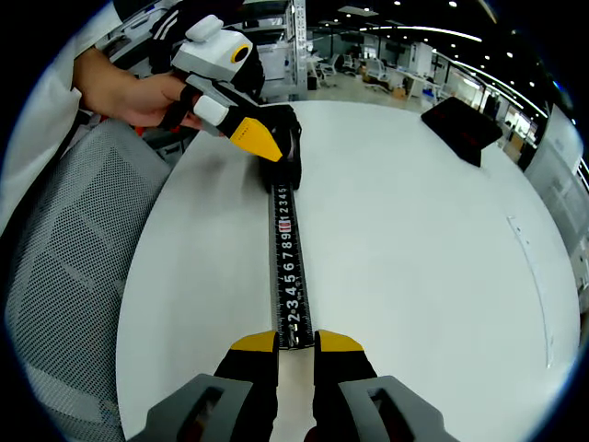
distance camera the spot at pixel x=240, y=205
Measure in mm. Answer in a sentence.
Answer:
The spot at pixel x=240, y=205 is at a depth of 208 mm.
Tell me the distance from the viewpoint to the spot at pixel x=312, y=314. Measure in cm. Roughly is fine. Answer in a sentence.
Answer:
The distance from the camera to the spot at pixel x=312, y=314 is 14 cm.
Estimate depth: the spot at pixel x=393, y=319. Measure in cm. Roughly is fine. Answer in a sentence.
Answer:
The spot at pixel x=393, y=319 has a depth from the camera of 13 cm.
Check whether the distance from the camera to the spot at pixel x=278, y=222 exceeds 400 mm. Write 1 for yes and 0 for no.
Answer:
0
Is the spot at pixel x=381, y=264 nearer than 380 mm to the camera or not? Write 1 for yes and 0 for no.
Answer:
1
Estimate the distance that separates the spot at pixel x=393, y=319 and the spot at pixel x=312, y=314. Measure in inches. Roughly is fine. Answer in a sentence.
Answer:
The distance separating the spot at pixel x=393, y=319 and the spot at pixel x=312, y=314 is roughly 3 in.
